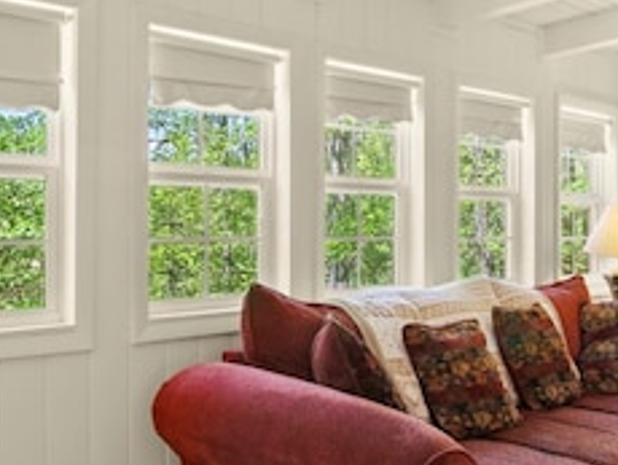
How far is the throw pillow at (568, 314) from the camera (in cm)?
380.7
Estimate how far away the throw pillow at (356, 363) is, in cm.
262.3
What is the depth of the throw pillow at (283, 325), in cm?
276.2
